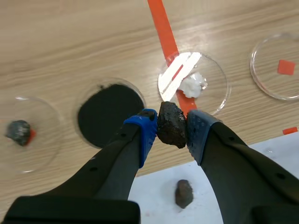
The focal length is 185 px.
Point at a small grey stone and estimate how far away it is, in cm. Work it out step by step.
Location: (19, 131)
Opposite edges: (14, 141), (27, 122)
Size in pixels = √((27 − 14)² + (141 − 122)²) = 23 px
Physical size ≈ 2.5 cm
Depth = focal length × physical size / size in pixels = 185 × 2.5 / 23 = 20.1 cm
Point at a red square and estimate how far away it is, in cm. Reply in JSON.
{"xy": [286, 67], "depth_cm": 24.5}
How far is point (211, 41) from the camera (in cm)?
25.0
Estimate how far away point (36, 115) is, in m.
0.227
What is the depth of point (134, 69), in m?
0.241
